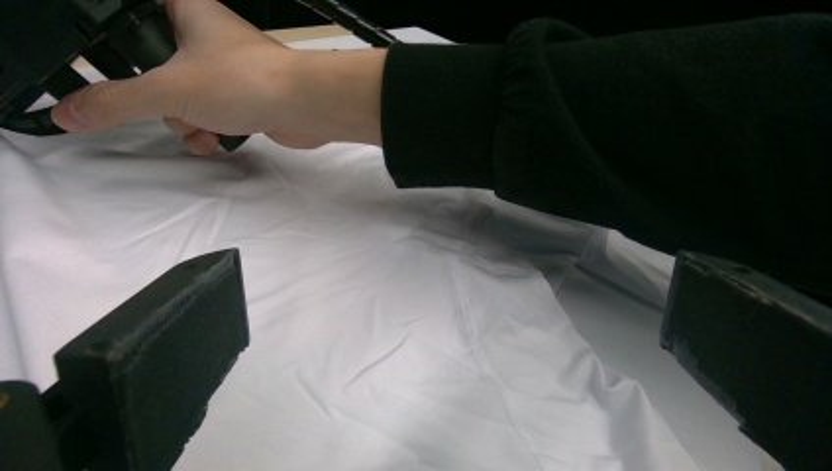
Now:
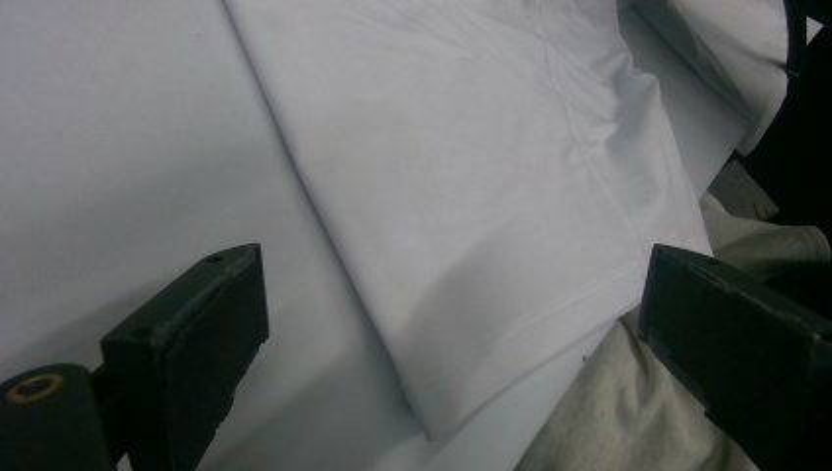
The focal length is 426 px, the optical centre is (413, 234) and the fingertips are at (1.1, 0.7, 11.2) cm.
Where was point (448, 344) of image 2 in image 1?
out of view
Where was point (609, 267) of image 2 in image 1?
out of view
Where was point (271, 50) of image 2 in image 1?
out of view
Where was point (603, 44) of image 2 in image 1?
[562, 348]
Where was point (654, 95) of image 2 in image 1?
[642, 402]
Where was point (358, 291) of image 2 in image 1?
out of view
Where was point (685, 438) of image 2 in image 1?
out of view
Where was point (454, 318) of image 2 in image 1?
out of view
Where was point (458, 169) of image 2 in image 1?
out of view
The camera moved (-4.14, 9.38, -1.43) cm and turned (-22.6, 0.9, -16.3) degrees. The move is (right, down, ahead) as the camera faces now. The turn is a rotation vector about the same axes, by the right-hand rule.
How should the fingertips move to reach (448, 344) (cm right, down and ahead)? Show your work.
In image 1: out of view, so can't triangulate
Estimated depth ≈ 12.5 cm
Right of the camera = (x − centre x) × depth / focal length = (448 − 413) × 12.5 / 426 = 1.0 cm
Down from the camera = (y − centre y) × depth / focal length = (344 − 234) × 12.5 / 426 = 3.2 cm
From the fingertips = (right, down, depth) − fingertips = (1.0, 3.2, 12.5) − (1.1, 0.7, 11.2) = (-0.1, 2.5, 1.3) cm
Between the fingers? no
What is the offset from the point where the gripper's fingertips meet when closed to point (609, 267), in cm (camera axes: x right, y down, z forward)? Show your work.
In image 1: out of view, so can't triangulate
Estimated depth ≈ 16.6 cm
Right of the camera = (x − centre x) × depth / focal length = (609 − 413) × 16.6 / 426 = 7.6 cm
Down from the camera = (y − centre y) × depth / focal length = (267 − 234) × 16.6 / 426 = 1.3 cm
From the fingertips = (right, down, depth) − fingertips = (7.6, 1.3, 16.6) − (1.1, 0.7, 11.2) = (6.5, 0.6, 5.4) cm
Between the fingers? no
